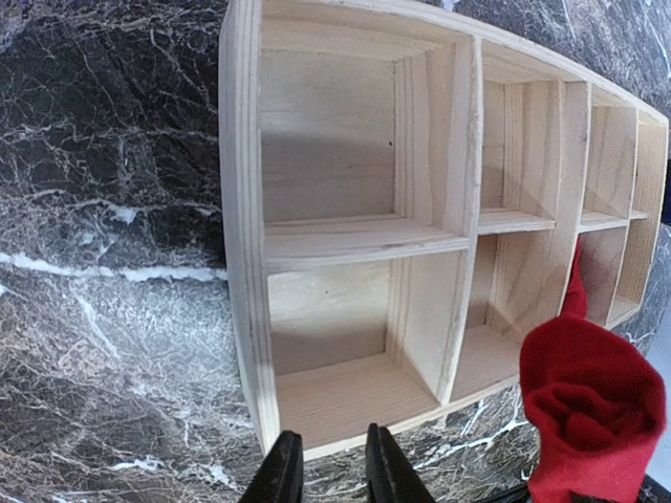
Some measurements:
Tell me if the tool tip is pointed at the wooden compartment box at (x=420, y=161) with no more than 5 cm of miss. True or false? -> false
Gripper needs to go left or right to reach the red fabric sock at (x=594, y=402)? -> My answer: right.
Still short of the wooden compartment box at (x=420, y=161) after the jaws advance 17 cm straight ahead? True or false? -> false
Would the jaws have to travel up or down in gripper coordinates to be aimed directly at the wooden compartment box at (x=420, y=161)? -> Go up.
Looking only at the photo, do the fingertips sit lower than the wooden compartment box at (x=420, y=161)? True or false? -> True.
